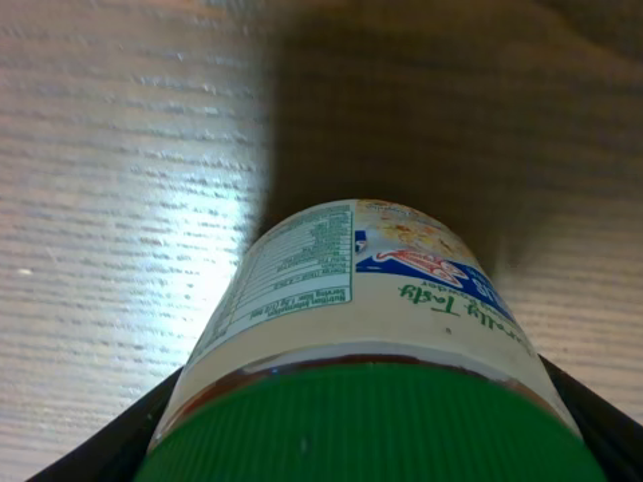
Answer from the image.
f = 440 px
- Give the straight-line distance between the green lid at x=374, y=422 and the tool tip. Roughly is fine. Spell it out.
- five centimetres
